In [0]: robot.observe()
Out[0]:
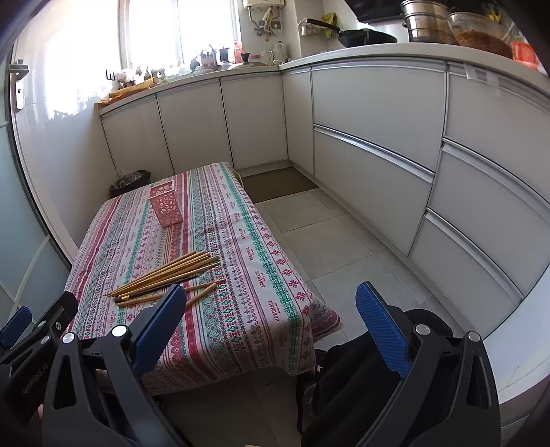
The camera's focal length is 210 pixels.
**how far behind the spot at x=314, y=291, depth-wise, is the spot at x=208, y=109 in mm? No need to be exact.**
425

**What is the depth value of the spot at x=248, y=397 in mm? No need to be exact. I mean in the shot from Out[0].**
429

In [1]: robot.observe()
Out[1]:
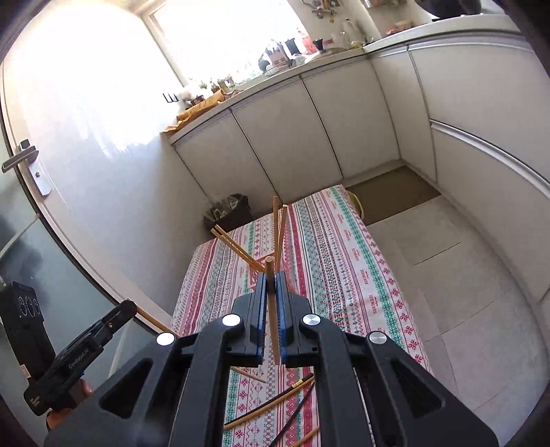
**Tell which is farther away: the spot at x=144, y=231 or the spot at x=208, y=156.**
spot at x=208, y=156

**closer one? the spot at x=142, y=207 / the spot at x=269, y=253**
spot at x=269, y=253

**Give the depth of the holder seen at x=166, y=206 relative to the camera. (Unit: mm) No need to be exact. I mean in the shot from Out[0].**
505

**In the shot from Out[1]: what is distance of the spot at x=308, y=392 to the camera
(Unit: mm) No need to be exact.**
265

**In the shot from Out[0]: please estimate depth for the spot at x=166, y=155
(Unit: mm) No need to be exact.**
1185

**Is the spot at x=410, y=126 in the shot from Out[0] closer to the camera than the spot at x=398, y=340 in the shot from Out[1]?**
no

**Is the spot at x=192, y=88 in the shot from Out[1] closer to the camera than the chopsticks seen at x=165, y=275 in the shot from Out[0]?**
no

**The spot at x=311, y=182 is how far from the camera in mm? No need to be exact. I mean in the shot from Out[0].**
1340

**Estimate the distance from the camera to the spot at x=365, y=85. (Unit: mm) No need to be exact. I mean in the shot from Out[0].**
568

